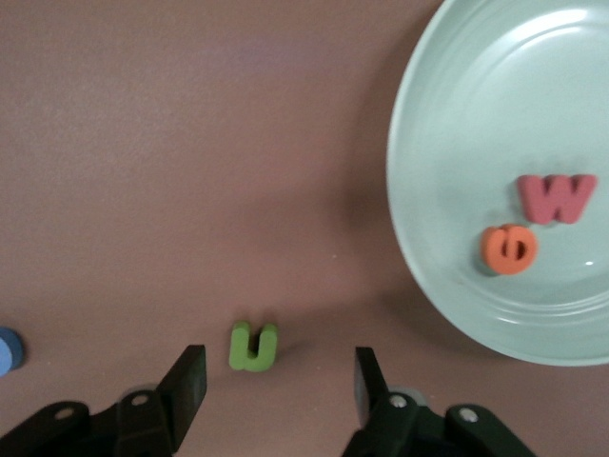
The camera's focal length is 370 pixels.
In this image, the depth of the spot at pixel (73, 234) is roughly 179 mm.
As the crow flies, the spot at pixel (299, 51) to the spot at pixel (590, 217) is 166 mm.
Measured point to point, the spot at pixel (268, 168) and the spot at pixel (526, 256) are 134 mm apart.
